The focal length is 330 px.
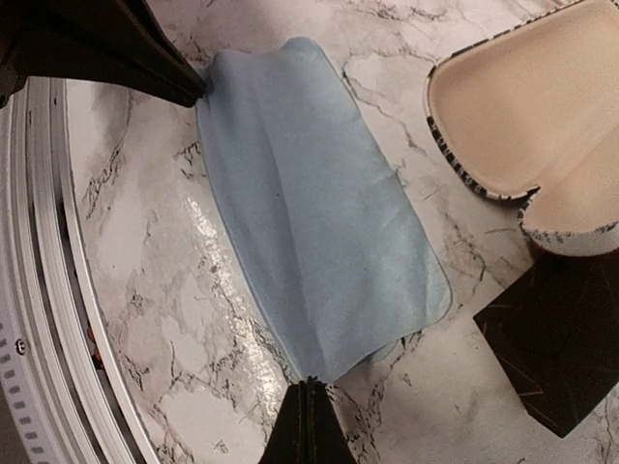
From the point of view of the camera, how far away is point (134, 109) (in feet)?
0.510

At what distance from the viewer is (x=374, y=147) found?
12.9cm

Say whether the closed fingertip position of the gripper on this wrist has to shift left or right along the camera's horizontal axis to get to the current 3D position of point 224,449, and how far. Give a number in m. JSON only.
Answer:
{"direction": "left", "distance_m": 0.034}

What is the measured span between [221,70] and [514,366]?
171mm

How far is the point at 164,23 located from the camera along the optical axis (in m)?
0.165

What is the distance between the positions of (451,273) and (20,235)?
23.9 cm

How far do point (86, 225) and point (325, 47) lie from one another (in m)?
0.149

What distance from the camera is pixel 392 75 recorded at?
0.135m

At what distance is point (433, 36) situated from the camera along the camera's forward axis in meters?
0.135

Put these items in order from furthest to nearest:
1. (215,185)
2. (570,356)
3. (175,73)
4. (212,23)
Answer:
(212,23) → (215,185) → (175,73) → (570,356)

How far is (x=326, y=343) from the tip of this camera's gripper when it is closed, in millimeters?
27

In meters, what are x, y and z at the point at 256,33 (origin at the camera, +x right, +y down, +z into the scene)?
(-0.023, -0.101, 0.151)

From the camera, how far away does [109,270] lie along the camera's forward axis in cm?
14.2

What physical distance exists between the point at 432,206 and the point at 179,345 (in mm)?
119

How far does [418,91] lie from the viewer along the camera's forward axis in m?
0.132

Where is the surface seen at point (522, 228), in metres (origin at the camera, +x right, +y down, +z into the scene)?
(0.069, 0.000, 0.089)

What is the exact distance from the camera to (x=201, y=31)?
6.21 inches

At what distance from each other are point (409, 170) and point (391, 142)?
14mm

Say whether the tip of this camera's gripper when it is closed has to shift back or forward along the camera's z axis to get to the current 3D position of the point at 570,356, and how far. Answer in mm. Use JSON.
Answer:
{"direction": "back", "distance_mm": 18}

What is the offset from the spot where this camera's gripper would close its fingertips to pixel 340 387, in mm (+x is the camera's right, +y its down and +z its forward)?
(14, 9, 24)

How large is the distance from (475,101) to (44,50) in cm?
15.6

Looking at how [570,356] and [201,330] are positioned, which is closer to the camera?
[570,356]

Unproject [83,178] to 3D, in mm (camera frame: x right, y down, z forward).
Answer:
(-119, -28, 154)

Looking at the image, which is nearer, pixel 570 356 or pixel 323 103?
pixel 570 356

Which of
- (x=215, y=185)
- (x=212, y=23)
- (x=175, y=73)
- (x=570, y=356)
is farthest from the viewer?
(x=212, y=23)

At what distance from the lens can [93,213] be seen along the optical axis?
149 millimetres

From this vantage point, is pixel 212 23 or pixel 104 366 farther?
pixel 212 23
